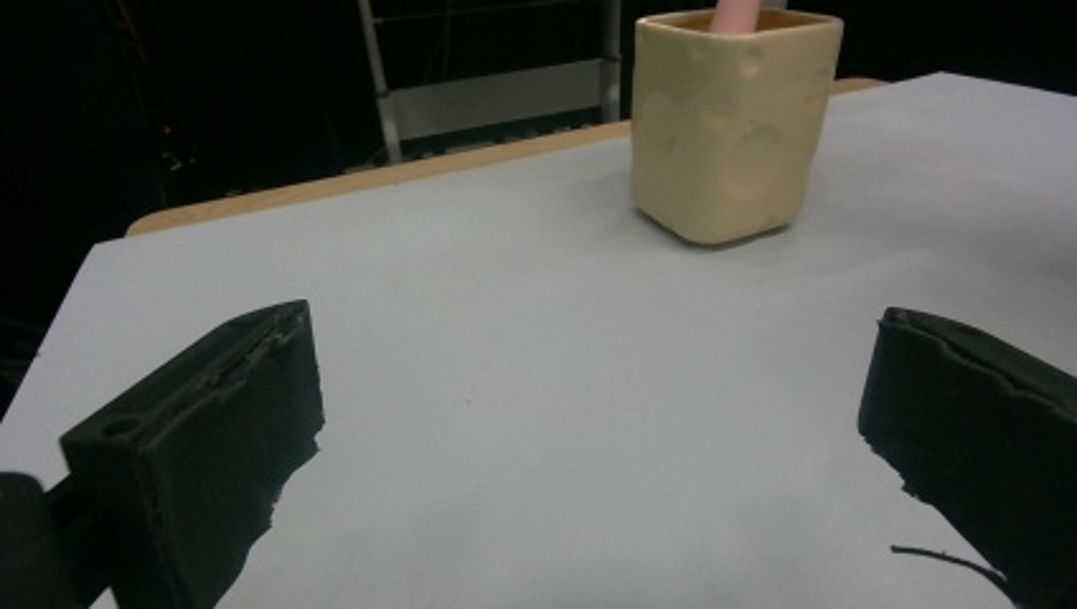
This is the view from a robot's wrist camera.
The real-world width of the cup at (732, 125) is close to 3.8 in.
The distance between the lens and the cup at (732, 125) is 10.4 in.
